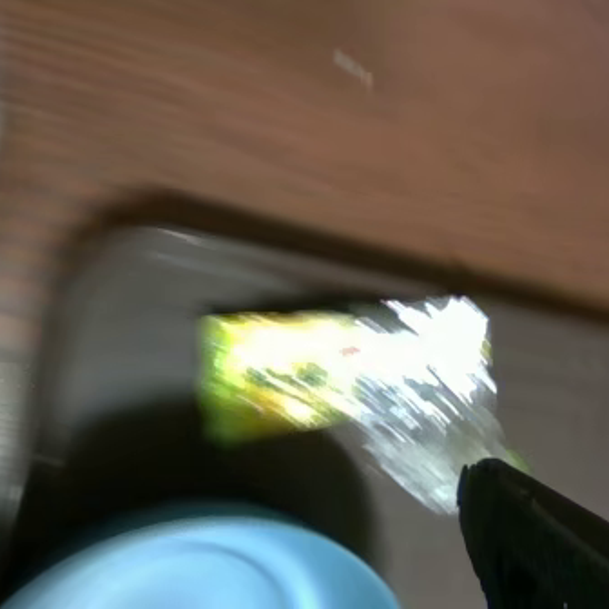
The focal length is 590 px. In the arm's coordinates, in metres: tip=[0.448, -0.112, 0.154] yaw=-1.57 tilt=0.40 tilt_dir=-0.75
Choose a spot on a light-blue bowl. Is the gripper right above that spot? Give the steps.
Light-blue bowl: pixel (225, 560)
Going straight down, the gripper lands at: (110, 301)
Offset right in the picture ≈ 0.051 m
Offset up in the picture ≈ -0.129 m
Picture right, in the arm's axes = (cos(yaw), sin(yaw)) = (cos(-1.57), sin(-1.57)) = (0.001, -1.000)
Picture up, in the arm's axes = (-sin(yaw), cos(yaw)) = (1.000, 0.001)
Move = offset right · picture right + offset up · picture up = 0.051 · (0.001, -1.000) + (-0.129) · (1.000, 0.001) = (-0.129, -0.051) m
Target = tip + move = (0.448, -0.112) + (-0.129, -0.051) = (0.319, -0.163) m
Distance to move = √((-0.129)² + (-0.051)²) = 0.139 m
Lined up (within 0.02 m)? 0.139 ≥ 0.02, so no
